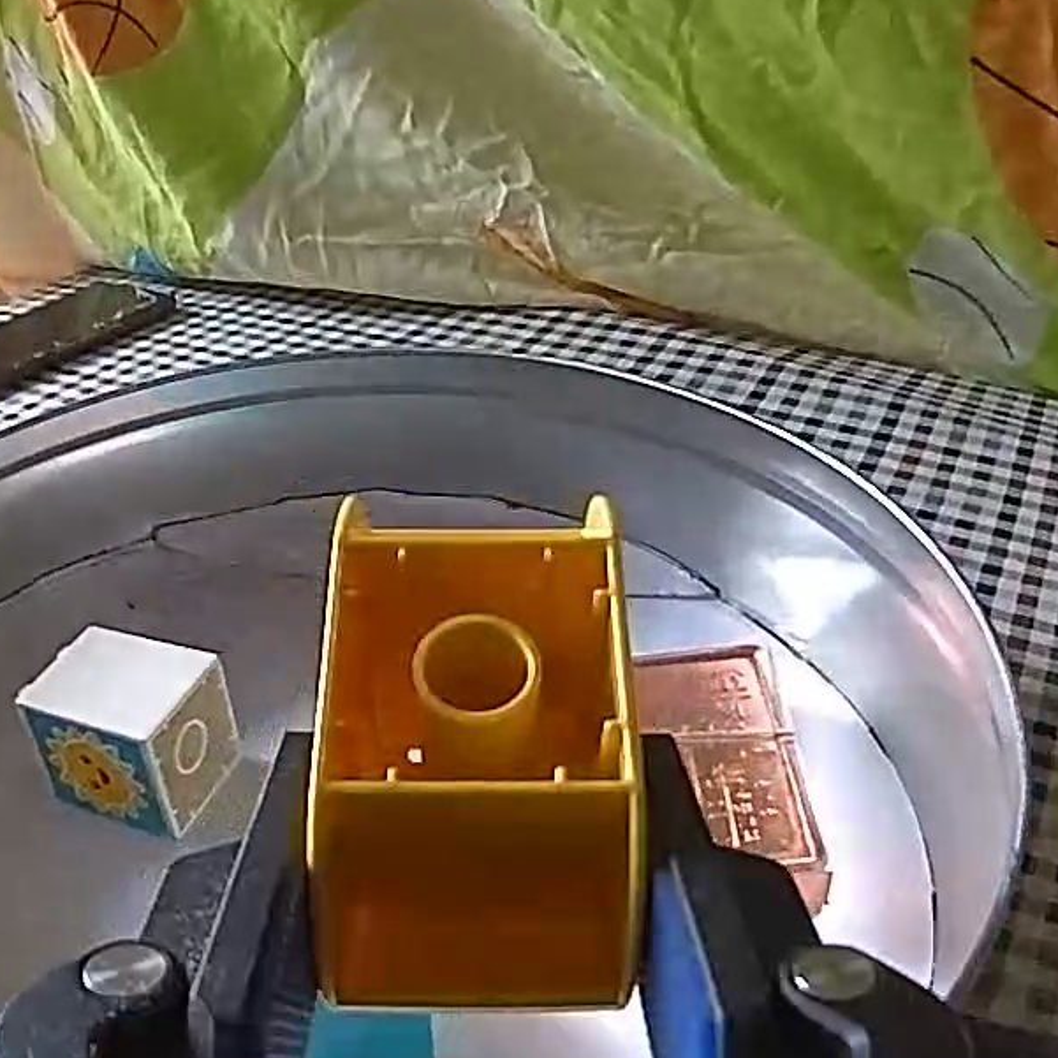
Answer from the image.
> How wide is the yellow block at column 479, row 747 from the gripper's point of view? A rough figure will do.
3 centimetres
> Which object lies further away from the lens, the white box at column 127, row 722 or the yellow block at column 479, row 747?
The white box
> Kindly provide the distance between the yellow block at column 479, row 747 and the white box at column 127, row 722. A rough figure will do.
14 centimetres
